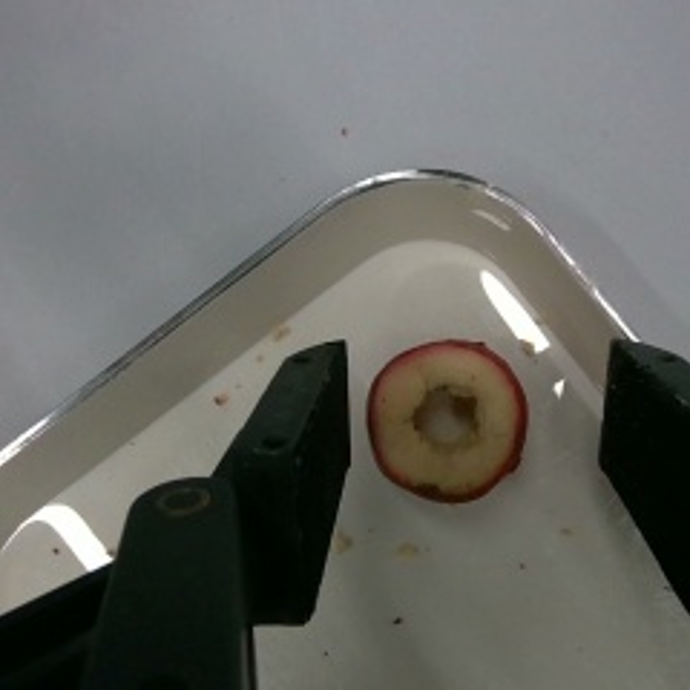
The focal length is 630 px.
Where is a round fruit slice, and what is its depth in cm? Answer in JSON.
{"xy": [449, 401], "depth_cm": 11.1}
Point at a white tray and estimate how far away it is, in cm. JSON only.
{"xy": [495, 593], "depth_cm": 12.3}
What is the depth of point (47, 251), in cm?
14.1
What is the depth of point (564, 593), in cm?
12.2
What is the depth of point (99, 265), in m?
0.140
